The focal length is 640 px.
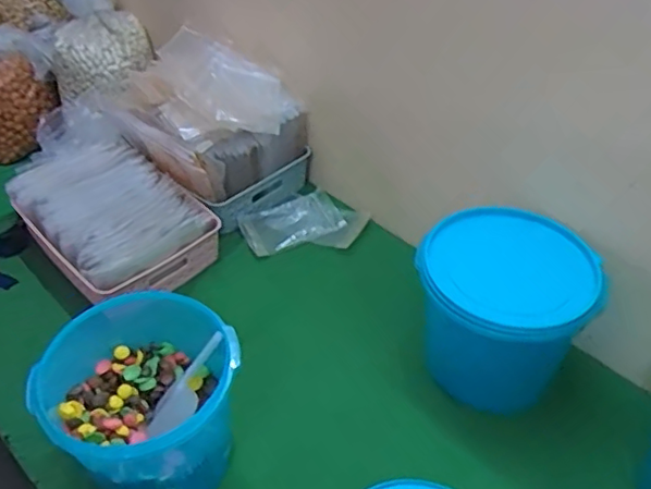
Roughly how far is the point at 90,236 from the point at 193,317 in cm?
27.5

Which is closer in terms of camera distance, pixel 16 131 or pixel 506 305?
pixel 506 305

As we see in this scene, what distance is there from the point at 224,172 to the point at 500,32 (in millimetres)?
497

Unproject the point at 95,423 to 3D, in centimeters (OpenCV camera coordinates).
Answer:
(-25.7, 19.9, 71.2)

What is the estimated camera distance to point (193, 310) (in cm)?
78.6

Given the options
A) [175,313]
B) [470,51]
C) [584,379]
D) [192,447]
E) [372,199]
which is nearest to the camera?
[192,447]

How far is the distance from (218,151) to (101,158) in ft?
0.716

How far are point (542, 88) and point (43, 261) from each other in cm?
87.9

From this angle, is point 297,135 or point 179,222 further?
point 297,135

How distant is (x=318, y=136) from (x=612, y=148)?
52.7cm

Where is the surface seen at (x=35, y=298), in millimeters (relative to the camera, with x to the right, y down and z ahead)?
(-462, 87, 1008)

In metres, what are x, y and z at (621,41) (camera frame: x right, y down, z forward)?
(0.483, -0.332, 1.065)

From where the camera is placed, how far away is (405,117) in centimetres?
108.5

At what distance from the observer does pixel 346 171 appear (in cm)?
115.3

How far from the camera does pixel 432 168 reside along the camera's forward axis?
3.790 ft

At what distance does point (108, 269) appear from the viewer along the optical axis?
3.043 feet

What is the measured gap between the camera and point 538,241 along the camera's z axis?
0.801 m

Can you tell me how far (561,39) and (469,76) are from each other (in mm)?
155

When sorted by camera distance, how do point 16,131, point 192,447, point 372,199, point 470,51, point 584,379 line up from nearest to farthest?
point 192,447
point 584,379
point 470,51
point 372,199
point 16,131

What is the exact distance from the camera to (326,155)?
3.766ft

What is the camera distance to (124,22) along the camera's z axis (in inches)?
52.92

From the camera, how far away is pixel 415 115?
108.5 cm

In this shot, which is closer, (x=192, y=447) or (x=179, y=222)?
(x=192, y=447)
